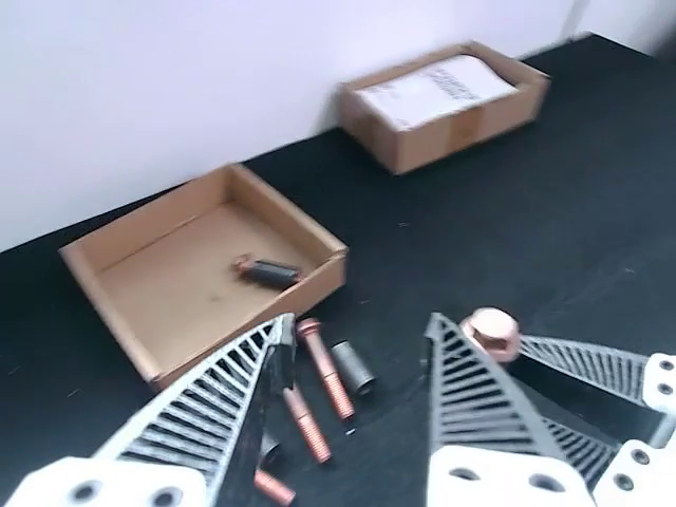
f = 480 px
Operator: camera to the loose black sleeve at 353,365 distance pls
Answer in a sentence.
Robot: The z-distance from the camera to the loose black sleeve at 353,365 is 0.318 m.
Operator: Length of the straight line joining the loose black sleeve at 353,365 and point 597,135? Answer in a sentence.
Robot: distance from the loose black sleeve at 353,365 to point 597,135 is roughly 0.379 m
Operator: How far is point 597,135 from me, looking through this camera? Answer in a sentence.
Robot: Point 597,135 appears at a camera distance of 0.506 m.
